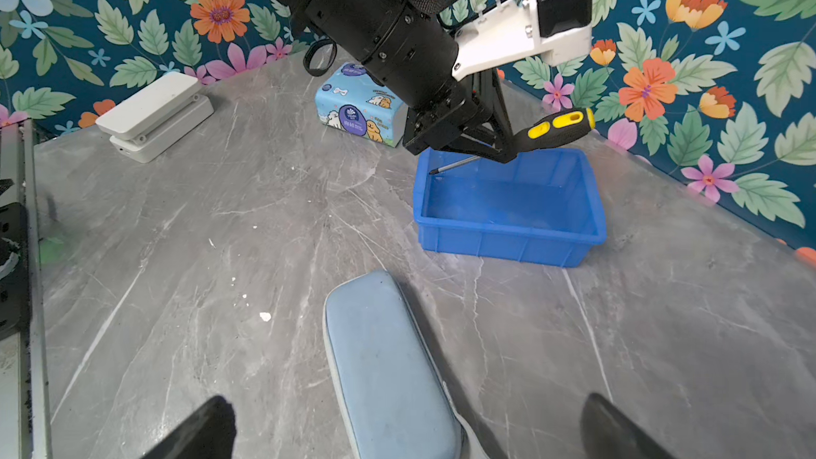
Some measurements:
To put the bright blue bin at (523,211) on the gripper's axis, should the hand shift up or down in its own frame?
down
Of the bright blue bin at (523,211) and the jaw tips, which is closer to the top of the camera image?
the bright blue bin at (523,211)
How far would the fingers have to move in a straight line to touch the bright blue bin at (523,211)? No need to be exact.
39 cm
